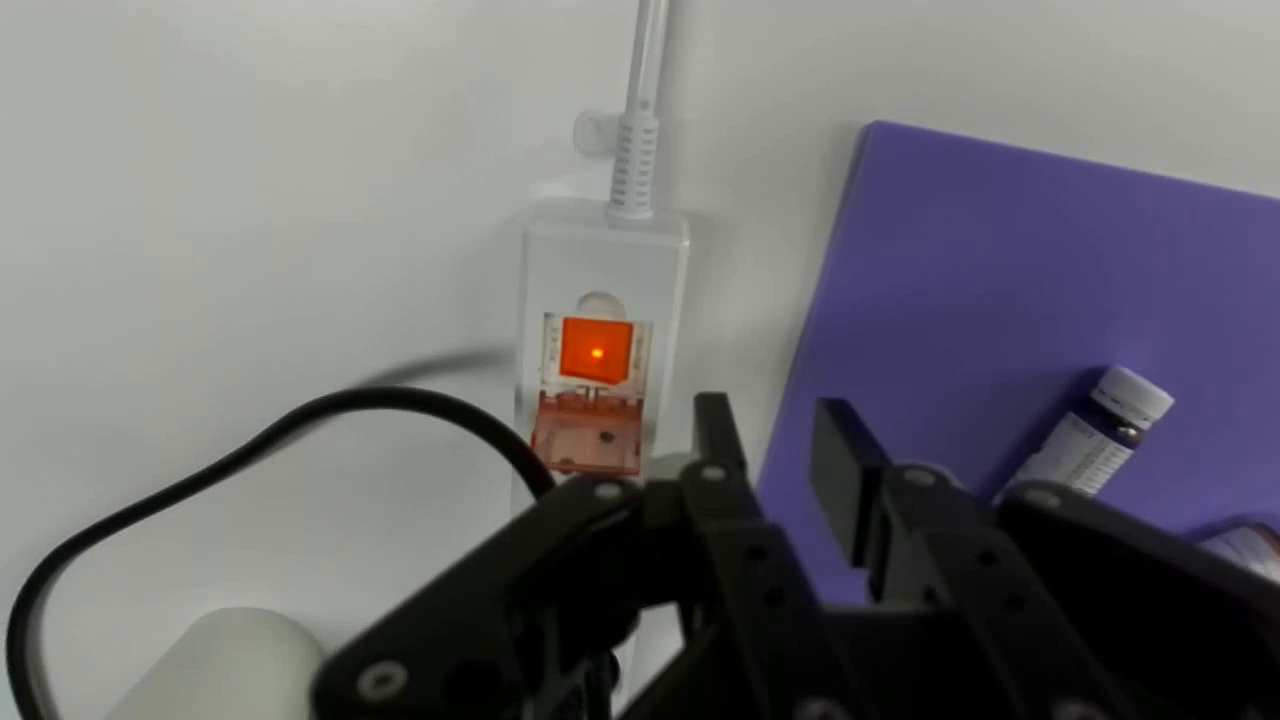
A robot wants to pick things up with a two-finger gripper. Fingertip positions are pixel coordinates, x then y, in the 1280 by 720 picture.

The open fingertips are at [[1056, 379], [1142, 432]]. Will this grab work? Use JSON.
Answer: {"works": true}

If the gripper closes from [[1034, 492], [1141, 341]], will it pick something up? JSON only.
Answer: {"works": true}

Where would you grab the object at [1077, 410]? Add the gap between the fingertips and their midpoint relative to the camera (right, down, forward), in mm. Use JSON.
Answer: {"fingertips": [[1008, 394], [1164, 442]], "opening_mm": 67, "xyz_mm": [165, 21, 274]}

